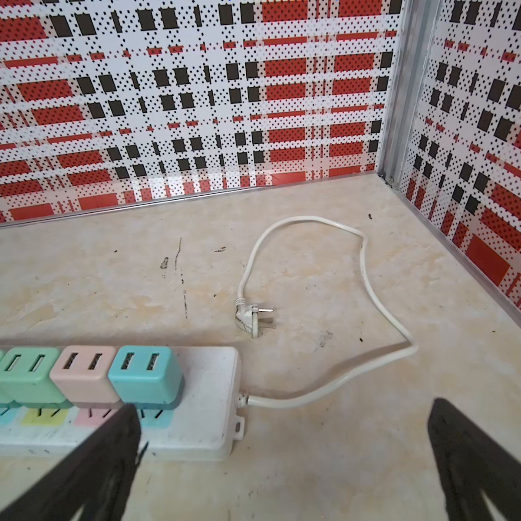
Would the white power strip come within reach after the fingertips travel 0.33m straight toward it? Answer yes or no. yes
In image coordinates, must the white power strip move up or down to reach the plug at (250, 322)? up
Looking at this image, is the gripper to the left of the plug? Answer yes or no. no
